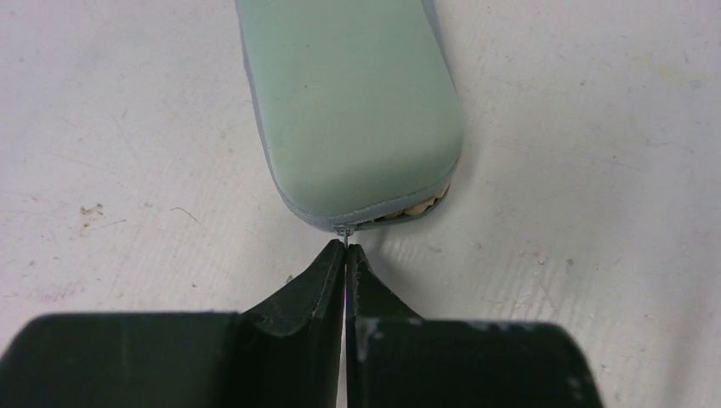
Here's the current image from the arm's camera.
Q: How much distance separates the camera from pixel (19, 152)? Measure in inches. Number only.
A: 8.9
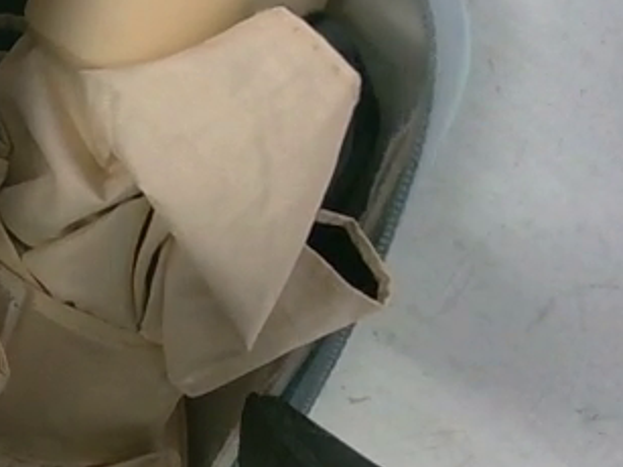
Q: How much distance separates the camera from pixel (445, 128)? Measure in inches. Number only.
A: 6.4
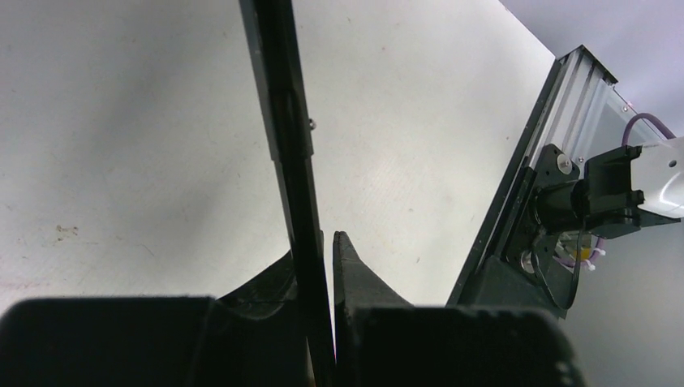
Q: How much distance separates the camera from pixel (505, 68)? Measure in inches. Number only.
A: 19.8
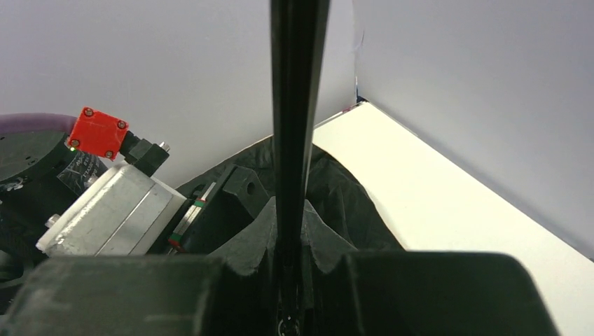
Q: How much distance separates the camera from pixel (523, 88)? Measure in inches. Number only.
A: 16.6
